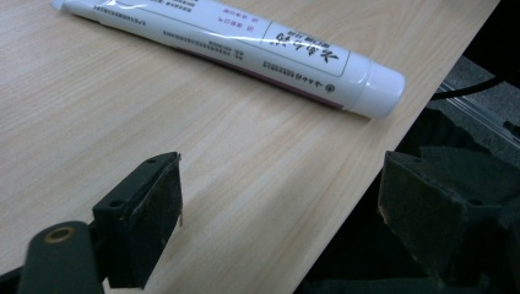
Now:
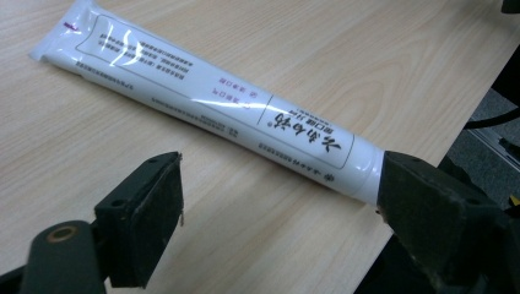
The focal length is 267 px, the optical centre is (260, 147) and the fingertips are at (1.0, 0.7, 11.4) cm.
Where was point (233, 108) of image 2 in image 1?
[237, 31]
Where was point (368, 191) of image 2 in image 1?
[368, 99]
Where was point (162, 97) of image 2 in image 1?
[172, 28]
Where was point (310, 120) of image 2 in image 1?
[308, 38]
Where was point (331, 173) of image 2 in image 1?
[332, 82]
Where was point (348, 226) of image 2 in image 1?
[353, 140]
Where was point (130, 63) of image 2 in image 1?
[142, 3]
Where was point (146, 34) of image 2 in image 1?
out of view
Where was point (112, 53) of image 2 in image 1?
out of view
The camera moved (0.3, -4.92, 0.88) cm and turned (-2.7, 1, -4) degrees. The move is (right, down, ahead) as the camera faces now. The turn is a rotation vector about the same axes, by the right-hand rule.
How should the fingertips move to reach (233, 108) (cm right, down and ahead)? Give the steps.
Same point in image 1: (237, 31)
Lens distortion: small
Corrected for the turn = (237, 31) rotated by (2.7, -1, 4) degrees = (241, 14)
Parallax in y = 14 - 108 = -94 px
Pixels from centre = 14 - 147 = -133 px
Depth = (focal length × move down - pixels from centre × move ahead) / parallax = (267 × (-4.92) - (-133) × 0.88) / (-94) = (-1313.64 - (-117.04)) / (-94) = -1196.6 / (-94) = 12.7 cm
Right of the camera = (x - centre x) × depth / focal length = (233 - 260) × 12.7 / 267 = -1.3 cm
Down from the camera = (y - centre y) × depth / focal length = (108 - 147) × 12.7 / 267 = -1.9 cm
From the fingertips = (right, down, depth) - fingertips = (-1.3, -1.9, 12.7) - (1.0, 0.7, 11.4) = (-2.3, -2.6, 1.3) cm
Would closing now pinch that exact spot? no
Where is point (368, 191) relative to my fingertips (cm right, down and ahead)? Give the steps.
Same point in image 1: (368, 99)
Lens distortion: small
Corrected for the turn = (368, 99) rotated by (2.7, -1, 4) degrees = (367, 94)
Parallax in y = 94 - 191 = -97 px
Pixels from centre = 94 - 147 = -53 px
Depth = (focal length × move down - pixels from centre × move ahead) / parallax = (267 × (-4.92) - (-53) × 0.88) / (-97) = (-1313.64 - (-46.64)) / (-97) = -1267 / (-97) = 13.1 cm
Right of the camera = (x - centre x) × depth / focal length = (368 - 260) × 13.1 / 267 = 5.3 cm
Down from the camera = (y - centre y) × depth / focal length = (191 - 147) × 13.1 / 267 = 2.2 cm
From the fingertips = (right, down, depth) - fingertips = (5.3, 2.2, 13.1) - (1.0, 0.7, 11.4) = (4.3, 1.5, 1.7) cm
Would closing now pinch that exact spot? no
